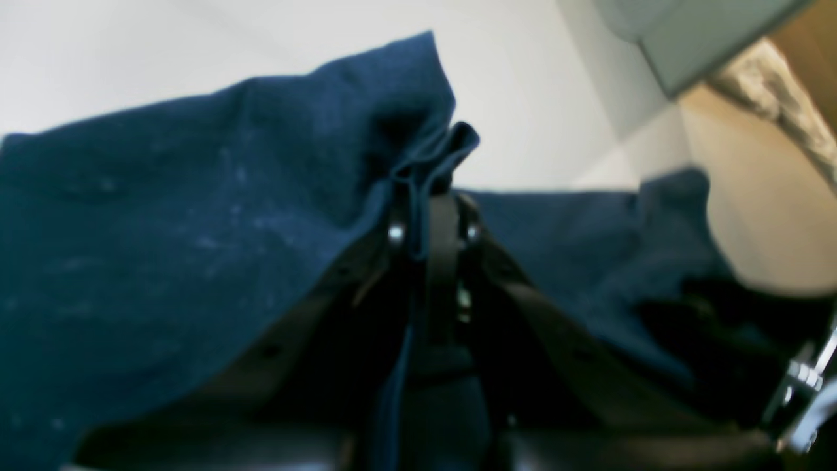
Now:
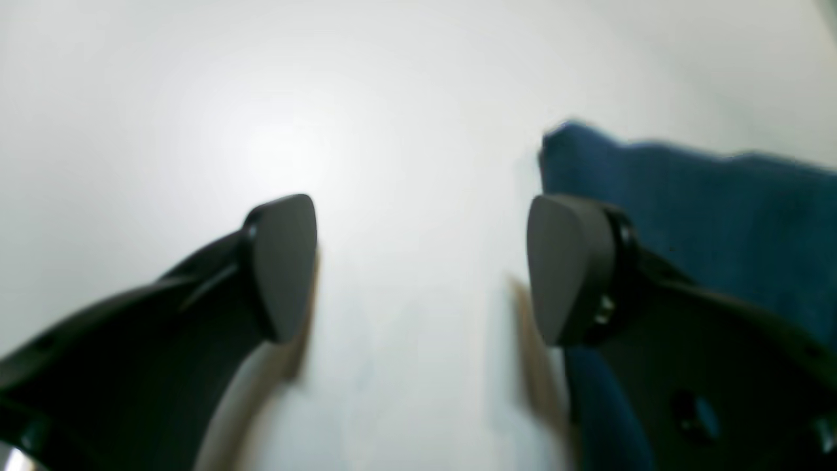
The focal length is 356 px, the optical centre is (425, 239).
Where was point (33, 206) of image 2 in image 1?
out of view
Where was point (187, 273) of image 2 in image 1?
on the gripper
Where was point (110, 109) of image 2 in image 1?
out of view
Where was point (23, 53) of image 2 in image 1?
out of view
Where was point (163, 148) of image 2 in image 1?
out of view
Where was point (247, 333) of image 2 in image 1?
on the gripper
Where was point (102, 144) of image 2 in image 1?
out of view
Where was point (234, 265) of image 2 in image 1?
on the gripper
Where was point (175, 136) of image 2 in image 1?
out of view
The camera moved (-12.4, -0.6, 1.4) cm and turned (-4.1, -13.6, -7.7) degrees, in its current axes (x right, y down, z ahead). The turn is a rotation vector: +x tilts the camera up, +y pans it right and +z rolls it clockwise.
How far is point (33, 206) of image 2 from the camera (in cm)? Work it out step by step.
Same point in image 1: out of view, so can't triangulate
Estimated depth ≈ 11.3 cm
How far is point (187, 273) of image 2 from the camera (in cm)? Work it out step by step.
Same point in image 1: it moves with the camera, so can't triangulate
Estimated depth ≈ 6.7 cm
